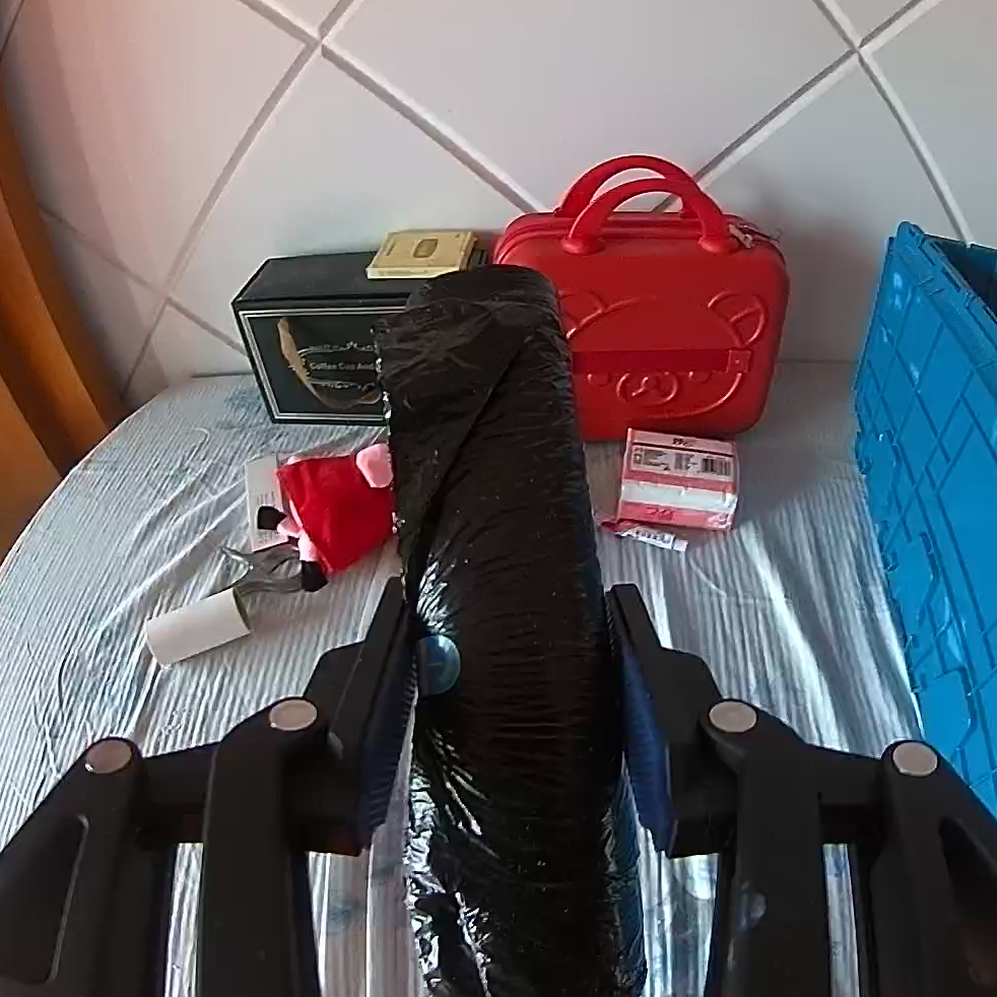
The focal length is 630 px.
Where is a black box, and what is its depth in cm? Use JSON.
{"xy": [307, 313], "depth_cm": 63.2}
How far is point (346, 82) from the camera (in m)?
0.584
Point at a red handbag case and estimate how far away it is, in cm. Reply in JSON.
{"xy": [668, 300], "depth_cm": 55.7}
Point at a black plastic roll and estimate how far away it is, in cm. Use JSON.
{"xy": [521, 836], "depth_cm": 8.5}
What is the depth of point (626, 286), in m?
0.553
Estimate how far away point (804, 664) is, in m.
0.478
